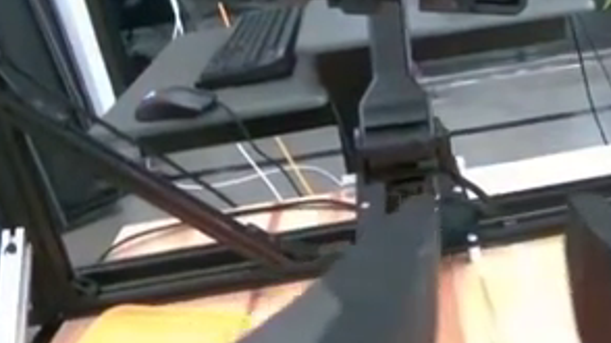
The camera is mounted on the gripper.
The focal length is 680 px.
Point (x=356, y=75) is how far from point (x=375, y=188)? (in meters) Digits only. Answer: 0.414
Tell me whether point (x=312, y=117) is closer to the camera than point (x=17, y=156). Yes or no? Answer: No.
So how far away from us is point (x=356, y=75) in this picture? (in meters) Digits only. Answer: 1.051
